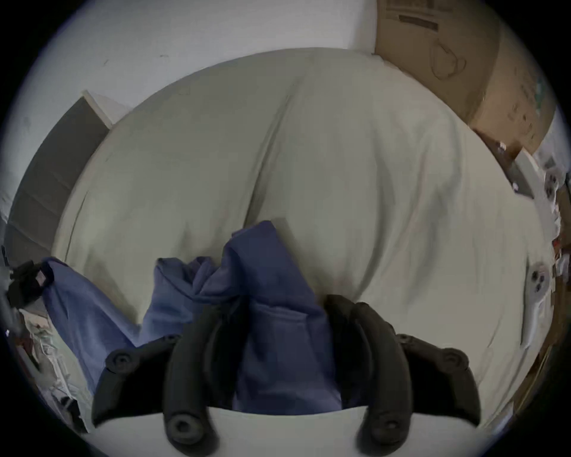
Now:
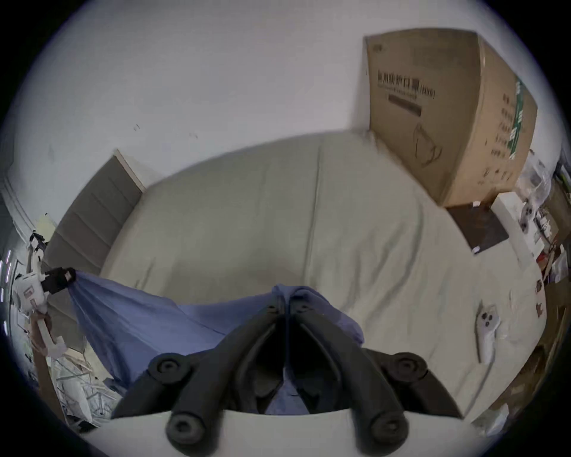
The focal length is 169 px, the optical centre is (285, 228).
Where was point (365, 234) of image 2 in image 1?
[380, 110]
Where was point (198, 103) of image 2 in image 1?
[173, 23]
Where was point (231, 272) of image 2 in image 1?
[153, 166]
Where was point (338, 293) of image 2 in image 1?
[338, 179]
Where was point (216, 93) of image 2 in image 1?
out of view
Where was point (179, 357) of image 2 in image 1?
on the gripper
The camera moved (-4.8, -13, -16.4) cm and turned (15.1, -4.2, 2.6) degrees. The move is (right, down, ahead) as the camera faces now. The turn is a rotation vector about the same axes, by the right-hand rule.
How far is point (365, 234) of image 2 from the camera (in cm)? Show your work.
Match in image 1: (380, 110)
Lens distortion: too large to triangulate
Depth by eye ≈ 35.6 cm
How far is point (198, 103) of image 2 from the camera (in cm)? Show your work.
Match in image 1: (173, 23)
Lens distortion: too large to triangulate
Depth by eye ≈ 59.9 cm
